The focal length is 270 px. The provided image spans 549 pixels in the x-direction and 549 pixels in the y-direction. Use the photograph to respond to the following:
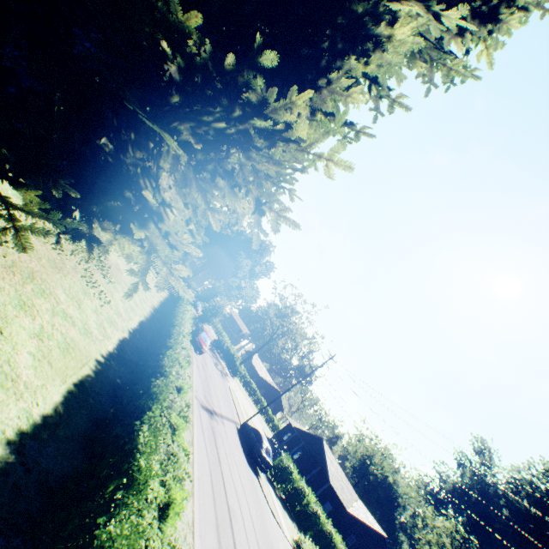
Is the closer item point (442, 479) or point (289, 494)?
point (289, 494)

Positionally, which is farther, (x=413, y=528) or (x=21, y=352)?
(x=413, y=528)

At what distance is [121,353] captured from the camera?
10.2 m

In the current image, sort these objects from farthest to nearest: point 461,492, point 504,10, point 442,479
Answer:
1. point 442,479
2. point 461,492
3. point 504,10

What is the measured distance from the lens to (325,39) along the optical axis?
20.0 feet

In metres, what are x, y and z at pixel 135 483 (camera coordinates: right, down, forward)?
(-1.96, 2.93, 3.85)

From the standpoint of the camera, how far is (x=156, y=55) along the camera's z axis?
5.43 metres

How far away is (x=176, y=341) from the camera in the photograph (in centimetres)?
1109

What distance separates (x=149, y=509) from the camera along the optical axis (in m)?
3.53

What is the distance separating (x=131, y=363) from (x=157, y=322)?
8.36 m

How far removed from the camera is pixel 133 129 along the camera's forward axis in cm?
570

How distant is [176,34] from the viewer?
3658 mm

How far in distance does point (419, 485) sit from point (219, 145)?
9154 centimetres

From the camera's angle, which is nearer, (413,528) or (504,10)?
(504,10)

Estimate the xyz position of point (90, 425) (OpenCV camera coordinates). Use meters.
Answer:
(-4.26, 3.48, 6.35)

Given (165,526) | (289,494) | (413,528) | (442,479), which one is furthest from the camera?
(413,528)

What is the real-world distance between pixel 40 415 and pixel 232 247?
239 ft

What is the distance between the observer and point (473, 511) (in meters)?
41.7

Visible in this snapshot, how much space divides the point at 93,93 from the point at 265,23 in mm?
4322

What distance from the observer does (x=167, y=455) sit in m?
5.02

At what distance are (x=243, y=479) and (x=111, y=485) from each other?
48.8 ft

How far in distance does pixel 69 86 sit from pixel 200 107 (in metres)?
2.85

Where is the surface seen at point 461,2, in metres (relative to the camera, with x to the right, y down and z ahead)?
(5.81, -8.45, 8.52)
